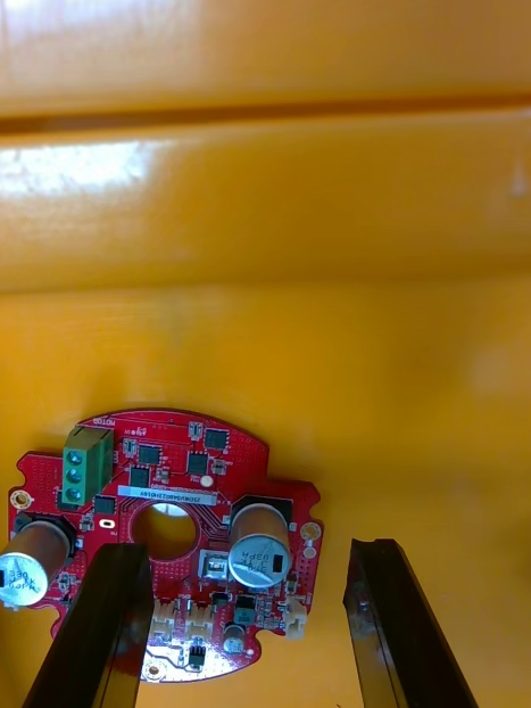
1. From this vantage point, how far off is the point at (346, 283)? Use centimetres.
11.0
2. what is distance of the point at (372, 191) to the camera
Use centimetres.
10.2
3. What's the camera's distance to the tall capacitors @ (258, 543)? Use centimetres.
11.4
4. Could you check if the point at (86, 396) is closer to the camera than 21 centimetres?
Yes.
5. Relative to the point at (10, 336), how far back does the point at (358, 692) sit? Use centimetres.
5.4
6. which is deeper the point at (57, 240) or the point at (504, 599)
point at (504, 599)
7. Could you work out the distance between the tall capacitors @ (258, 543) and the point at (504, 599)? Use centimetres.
9.6
